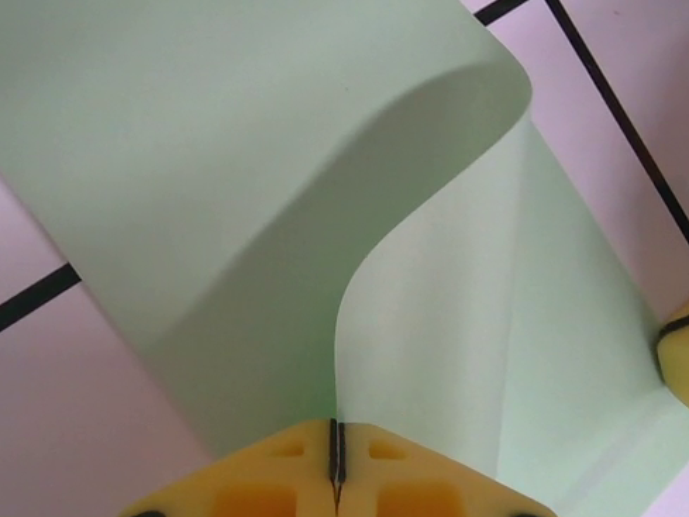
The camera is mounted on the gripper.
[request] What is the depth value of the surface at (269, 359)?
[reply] roughly 10.7 cm
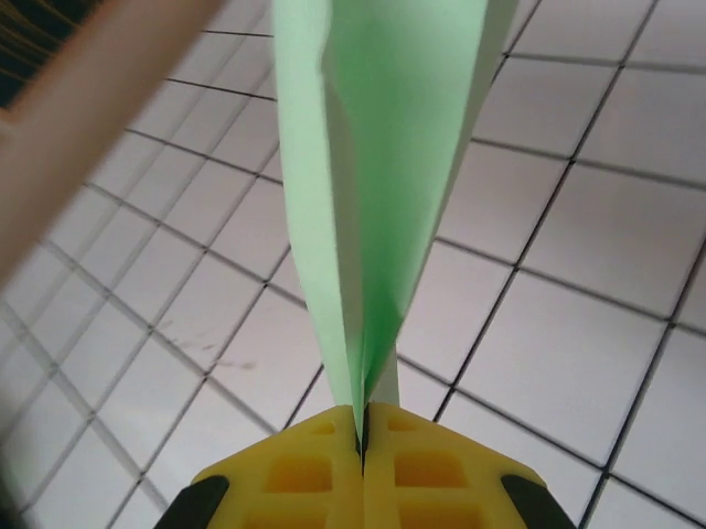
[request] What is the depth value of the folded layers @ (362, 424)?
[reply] roughly 7.8 cm
